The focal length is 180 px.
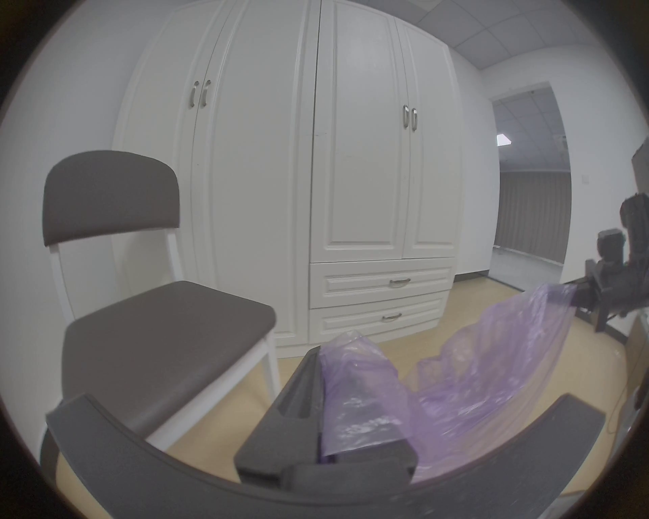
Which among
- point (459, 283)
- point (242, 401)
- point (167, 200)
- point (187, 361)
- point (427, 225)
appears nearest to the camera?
point (187, 361)

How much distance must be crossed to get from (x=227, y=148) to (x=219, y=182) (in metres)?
0.114

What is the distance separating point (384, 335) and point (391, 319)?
102mm

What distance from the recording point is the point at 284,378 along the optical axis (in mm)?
611

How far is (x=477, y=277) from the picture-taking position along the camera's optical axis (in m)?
1.789

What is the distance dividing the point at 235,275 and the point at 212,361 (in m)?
0.427

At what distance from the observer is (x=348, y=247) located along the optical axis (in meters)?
0.643

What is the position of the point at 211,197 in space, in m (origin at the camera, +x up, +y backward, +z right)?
(0.200, -0.484, -0.360)

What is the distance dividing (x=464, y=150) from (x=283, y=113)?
0.878m

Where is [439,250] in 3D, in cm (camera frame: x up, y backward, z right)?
(4.9, -76.1, 56.4)

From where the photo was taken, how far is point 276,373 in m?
0.363

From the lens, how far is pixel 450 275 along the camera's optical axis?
2.696ft

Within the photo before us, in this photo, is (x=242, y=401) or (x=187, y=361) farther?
(x=242, y=401)

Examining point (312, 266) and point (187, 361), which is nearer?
point (187, 361)

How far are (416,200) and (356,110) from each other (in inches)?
16.84

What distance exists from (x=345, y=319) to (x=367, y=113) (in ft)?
2.717

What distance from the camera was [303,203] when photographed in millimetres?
562

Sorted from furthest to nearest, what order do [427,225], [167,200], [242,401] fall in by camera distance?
[427,225]
[242,401]
[167,200]

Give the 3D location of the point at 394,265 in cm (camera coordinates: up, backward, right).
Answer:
(-2.0, -70.7, 29.7)

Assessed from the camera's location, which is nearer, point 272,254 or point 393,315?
point 272,254

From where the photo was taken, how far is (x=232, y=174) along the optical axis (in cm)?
48.3

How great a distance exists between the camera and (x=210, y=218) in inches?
19.70

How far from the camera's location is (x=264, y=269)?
23.17 inches
